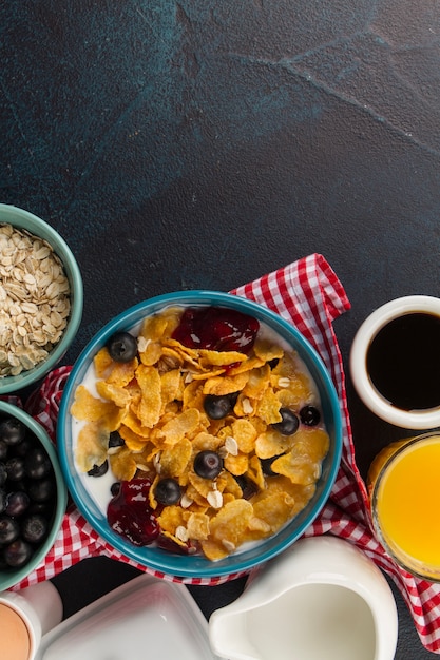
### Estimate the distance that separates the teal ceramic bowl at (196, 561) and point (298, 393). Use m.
0.111 m or so.

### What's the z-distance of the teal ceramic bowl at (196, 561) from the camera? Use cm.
Approximately 64.4 cm.

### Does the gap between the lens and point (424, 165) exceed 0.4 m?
yes

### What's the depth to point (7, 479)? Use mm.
Depth: 643 mm.

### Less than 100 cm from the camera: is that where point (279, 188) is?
yes

